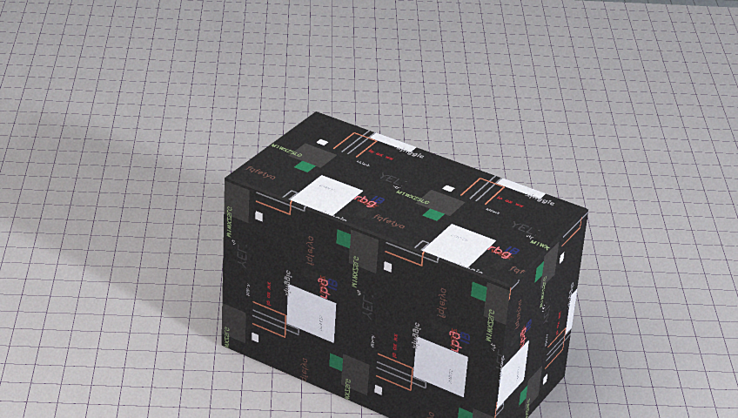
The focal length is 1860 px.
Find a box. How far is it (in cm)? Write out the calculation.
Pixel: (399, 274)
Edge pixels: (224, 218), (569, 342)
Size in the image = √((569 − 224)² + (342 − 218)²) = 367 px
True size ≈ 14.6 cm
Distance from the camera = focal length × true size ÷ size in the image = 1860 × 14.6 ÷ 367 = 74.0 cm
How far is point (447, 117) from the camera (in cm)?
93.4
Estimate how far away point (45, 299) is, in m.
0.78
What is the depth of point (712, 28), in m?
1.04
